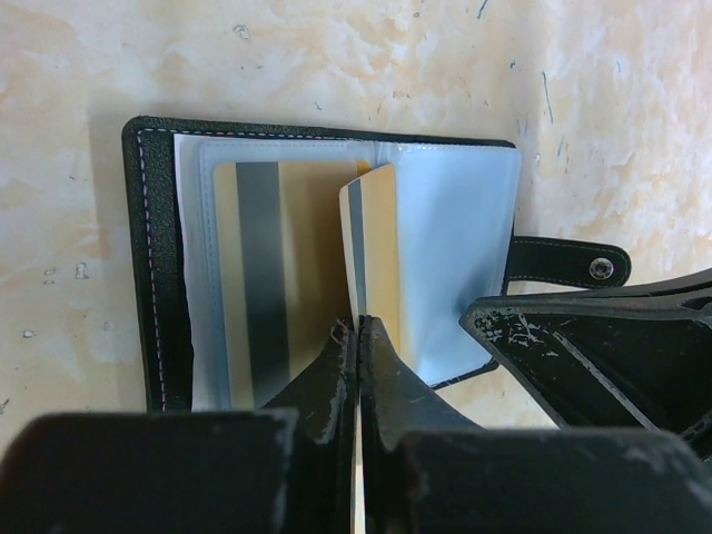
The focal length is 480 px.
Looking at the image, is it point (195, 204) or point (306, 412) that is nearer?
point (306, 412)

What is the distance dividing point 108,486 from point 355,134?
0.473 feet

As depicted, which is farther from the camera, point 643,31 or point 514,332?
point 643,31

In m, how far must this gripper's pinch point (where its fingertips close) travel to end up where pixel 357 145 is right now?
0.060

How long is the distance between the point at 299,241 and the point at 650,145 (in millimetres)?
249

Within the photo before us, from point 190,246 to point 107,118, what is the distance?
38 millimetres

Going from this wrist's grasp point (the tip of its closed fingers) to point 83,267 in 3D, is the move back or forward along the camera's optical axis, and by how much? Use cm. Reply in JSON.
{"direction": "back", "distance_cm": 2.7}

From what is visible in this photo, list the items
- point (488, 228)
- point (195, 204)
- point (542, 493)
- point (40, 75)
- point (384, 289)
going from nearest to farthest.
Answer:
1. point (542, 493)
2. point (40, 75)
3. point (195, 204)
4. point (384, 289)
5. point (488, 228)

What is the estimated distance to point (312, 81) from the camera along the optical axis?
151 millimetres

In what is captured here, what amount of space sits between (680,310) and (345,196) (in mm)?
109

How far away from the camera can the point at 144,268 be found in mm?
128

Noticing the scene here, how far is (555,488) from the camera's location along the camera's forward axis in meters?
0.030

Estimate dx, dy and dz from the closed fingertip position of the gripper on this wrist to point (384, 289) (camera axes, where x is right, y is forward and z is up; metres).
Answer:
(0.009, 0.018, 0.011)

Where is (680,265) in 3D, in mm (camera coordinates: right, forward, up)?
(237, 347, 1)

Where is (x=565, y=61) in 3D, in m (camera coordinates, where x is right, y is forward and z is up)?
(0.100, 0.226, 0.098)

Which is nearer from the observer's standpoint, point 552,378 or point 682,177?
point 552,378

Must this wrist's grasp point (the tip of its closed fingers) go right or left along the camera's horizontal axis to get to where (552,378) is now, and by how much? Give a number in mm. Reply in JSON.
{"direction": "right", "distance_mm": 72}

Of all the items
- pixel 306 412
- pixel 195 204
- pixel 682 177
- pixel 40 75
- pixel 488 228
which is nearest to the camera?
pixel 306 412

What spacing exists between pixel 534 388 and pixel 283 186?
0.118 metres

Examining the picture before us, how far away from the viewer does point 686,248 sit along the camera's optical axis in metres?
0.349

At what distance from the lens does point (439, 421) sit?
0.077 m

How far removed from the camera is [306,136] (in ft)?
0.486

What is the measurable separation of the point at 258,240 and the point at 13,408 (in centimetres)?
7.5

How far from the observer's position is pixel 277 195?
14.5 centimetres

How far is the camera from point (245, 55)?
137mm

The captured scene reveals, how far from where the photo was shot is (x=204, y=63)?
5.16 inches

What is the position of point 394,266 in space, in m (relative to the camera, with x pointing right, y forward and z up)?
(0.014, 0.173, 0.000)
